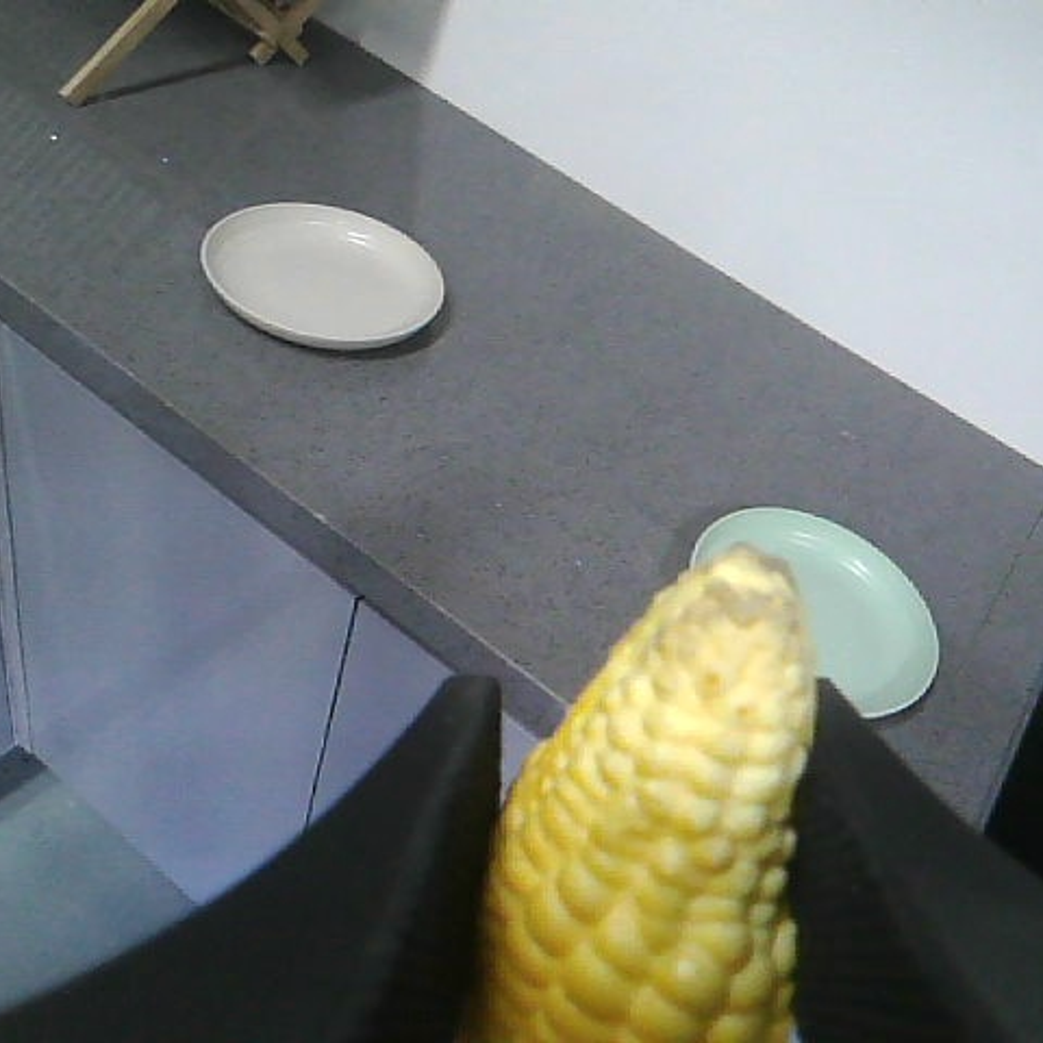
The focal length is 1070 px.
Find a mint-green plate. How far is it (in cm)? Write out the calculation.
Location: (872, 620)
Opposite edges: (735, 512), (932, 687)
Span in pixels = √((932 − 735)² + (687 − 512)²) = 264 px
True span ≈ 19.8 cm
Distance from the camera = focal length × true span ÷ span in pixels = 1070 × 19.8 ÷ 264 = 80.2 cm
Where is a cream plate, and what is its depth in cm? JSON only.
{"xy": [322, 274], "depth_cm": 94.3}
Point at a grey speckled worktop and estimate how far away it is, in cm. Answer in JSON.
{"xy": [559, 416], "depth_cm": 91.2}
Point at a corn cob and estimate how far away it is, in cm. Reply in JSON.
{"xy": [655, 872], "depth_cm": 9.5}
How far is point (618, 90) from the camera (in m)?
1.16
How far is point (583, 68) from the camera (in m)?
1.17
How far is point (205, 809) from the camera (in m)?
1.12
